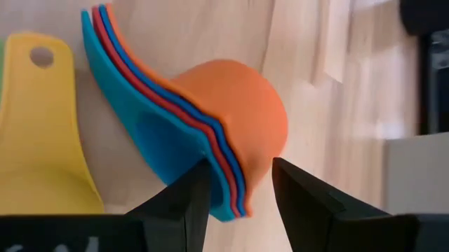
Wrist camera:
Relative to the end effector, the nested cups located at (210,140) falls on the left.
